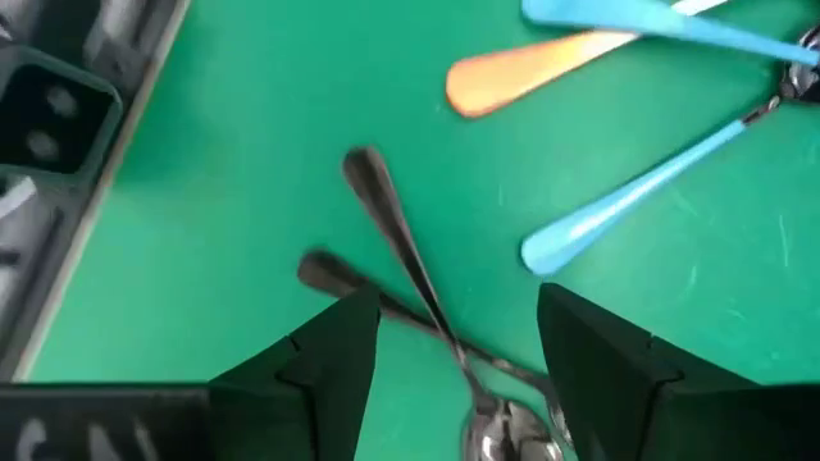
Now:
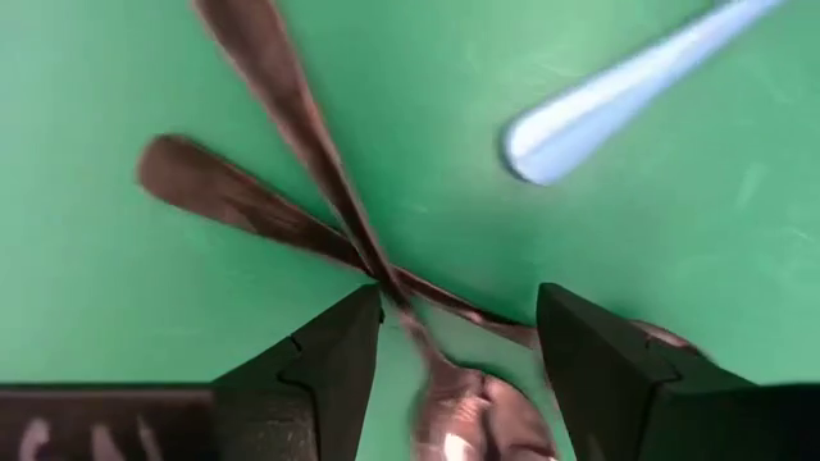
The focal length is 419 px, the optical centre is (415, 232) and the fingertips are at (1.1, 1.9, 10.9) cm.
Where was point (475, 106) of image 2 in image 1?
[503, 227]
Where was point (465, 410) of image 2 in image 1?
[495, 422]
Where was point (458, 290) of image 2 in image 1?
[496, 350]
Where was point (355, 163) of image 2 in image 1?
[432, 267]
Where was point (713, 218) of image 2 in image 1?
[669, 301]
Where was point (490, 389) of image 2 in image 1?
[510, 407]
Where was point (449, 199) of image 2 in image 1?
[486, 285]
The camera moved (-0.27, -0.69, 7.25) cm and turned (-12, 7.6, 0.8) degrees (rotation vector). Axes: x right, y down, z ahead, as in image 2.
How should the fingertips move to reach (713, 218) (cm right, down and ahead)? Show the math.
Match in image 1: (669, 301)
Lens distortion: small
With the camera's turn undone = (669, 301) rotated by (12, -7.6, -0.8) degrees = (596, 208)
Shift in x = 596 - 713 = -117 px
Pixels from centre = 596 - 415 = 181 px
Depth = (focal length · move right - pixels from centre · move ahead) / shift = (419 · (-0.27) - 181 · 7.25) / (-117) = (-113.13 - 1312.25) / (-117) = -1425.38 / (-117) = 12.2 cm
Right of the camera = (x - centre x) · depth / focal length = (713 - 415) · 12.2 / 419 = 8.7 cm
Down from the camera = (y - centre y) · depth / focal length = (218 - 232) · 12.2 / 419 = -0.4 cm
Offset = (right, down, depth) - fingertips = (8.7, -0.4, 12.2) - (1.1, 1.9, 10.9) = (7.6, -2.3, 1.3) cm
If I closed now, would that point be between the fingertips? no
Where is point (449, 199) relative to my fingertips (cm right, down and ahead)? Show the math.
Match in image 1: (486, 285)
Lens distortion: small
With the camera's turn undone = (486, 285) rotated by (12, -7.6, -0.8) degrees = (429, 196)
Shift in x = 429 - 449 = -20 px
Pixels from centre = 429 - 415 = 14 px
Depth = (focal length · move right - pixels from centre · move ahead) / shift = (419 · (-0.27) - 14 · 7.25) / (-20) = (-113.13 - 101.5) / (-20) = -214.63 / (-20) = 10.7 cm
Right of the camera = (x - centre x) · depth / focal length = (449 - 415) · 10.7 / 419 = 0.9 cm
Down from the camera = (y - centre y) · depth / focal length = (199 - 232) · 10.7 / 419 = -0.8 cm
Offset = (right, down, depth) - fingertips = (0.9, -0.8, 10.7) - (1.1, 1.9, 10.9) = (-0.2, -2.7, -0.2) cm
If I closed now, would that point be between the fingertips? no
